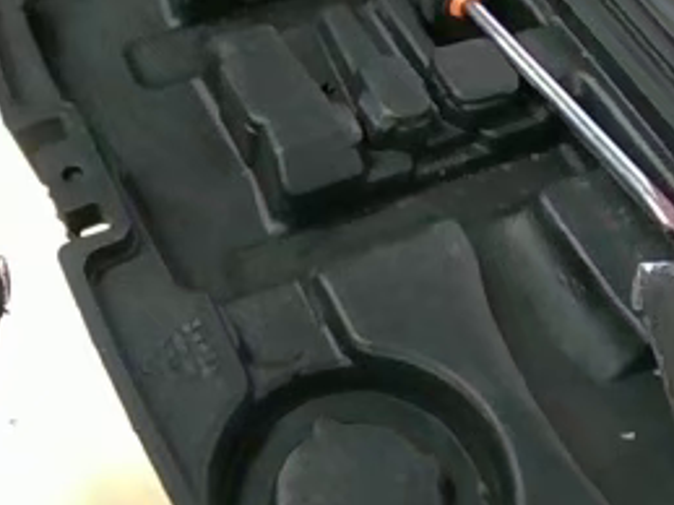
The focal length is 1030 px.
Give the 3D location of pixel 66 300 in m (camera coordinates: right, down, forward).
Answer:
(-0.063, 0.011, 0.237)

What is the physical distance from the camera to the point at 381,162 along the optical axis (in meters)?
0.251

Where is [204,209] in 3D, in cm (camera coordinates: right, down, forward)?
(-3.3, -1.1, 25.0)

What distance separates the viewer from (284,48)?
0.258 meters

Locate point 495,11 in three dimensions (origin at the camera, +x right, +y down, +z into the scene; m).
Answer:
(0.042, -0.064, 0.278)

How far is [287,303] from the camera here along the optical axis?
22.5cm

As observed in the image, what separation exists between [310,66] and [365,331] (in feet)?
0.276

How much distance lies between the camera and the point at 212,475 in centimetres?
19.4

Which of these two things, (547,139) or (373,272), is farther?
(547,139)

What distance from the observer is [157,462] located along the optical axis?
189 millimetres

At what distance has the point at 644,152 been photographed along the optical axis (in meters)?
0.246

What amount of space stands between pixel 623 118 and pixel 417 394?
0.291 feet

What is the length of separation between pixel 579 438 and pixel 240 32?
0.128 meters

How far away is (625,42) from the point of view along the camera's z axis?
25.8 cm

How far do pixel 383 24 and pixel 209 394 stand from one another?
11.7 cm

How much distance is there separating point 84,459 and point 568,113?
0.452ft

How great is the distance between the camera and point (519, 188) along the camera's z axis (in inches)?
9.93

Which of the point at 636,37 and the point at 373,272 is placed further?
the point at 636,37

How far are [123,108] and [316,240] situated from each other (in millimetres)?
65

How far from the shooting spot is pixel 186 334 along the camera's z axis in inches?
8.29
